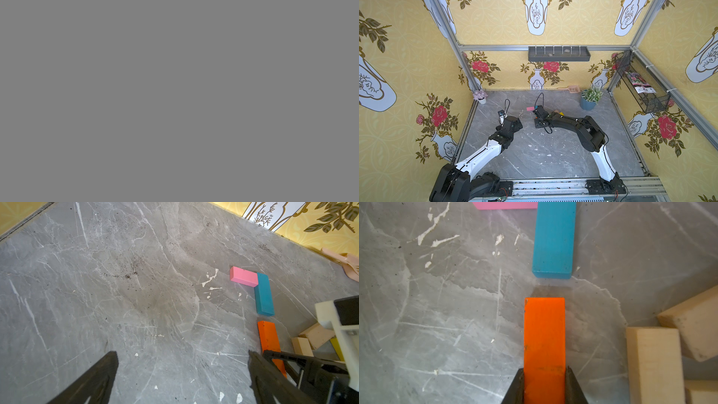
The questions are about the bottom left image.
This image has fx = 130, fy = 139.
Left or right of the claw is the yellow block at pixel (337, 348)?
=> right
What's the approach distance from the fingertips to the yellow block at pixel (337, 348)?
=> 12.9 centimeters
